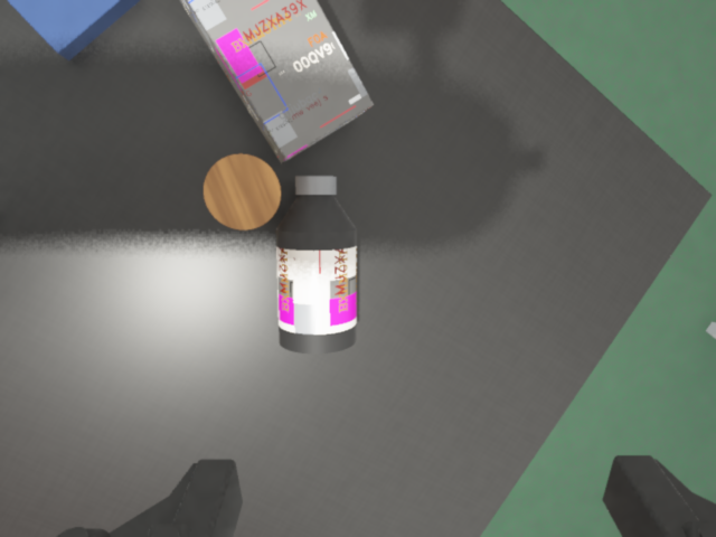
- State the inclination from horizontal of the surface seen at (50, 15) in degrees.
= 0
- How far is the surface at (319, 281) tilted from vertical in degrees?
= 87
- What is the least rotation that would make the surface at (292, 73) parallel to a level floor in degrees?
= 0
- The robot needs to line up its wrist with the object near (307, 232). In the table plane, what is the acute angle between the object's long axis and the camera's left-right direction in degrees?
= 90
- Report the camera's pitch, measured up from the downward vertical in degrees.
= 15
